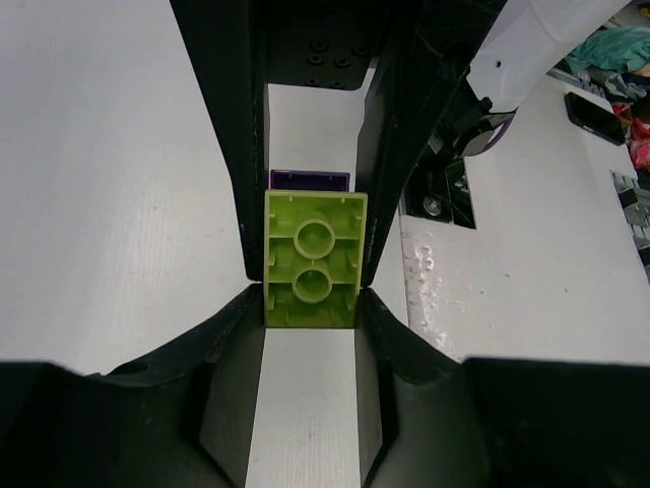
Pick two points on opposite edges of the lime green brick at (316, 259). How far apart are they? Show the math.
True size ≈ 3.0 cm
Edges: (265, 258), (361, 260)
Size in pixels = √((361 - 265)² + (260 - 258)²) = 96 px
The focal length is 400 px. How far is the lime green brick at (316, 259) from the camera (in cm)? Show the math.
Distance from the camera = focal length × true size / size in pixels = 400 × 3.0 / 96 = 12.5 cm
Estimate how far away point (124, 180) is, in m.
0.391
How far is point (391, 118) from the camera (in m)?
0.107
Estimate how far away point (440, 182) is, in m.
0.554
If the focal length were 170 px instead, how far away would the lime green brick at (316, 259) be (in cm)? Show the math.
Distance from the camera = focal length × true size / size in pixels = 170 × 3.0 / 96 = 5.3 cm
